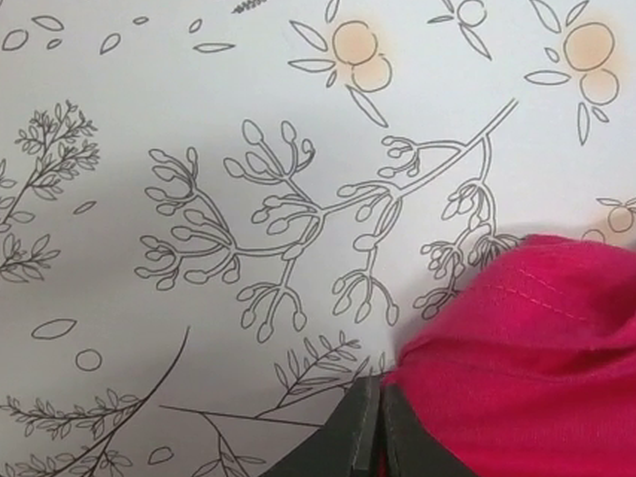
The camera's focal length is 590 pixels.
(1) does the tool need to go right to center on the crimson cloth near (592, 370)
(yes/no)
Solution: yes
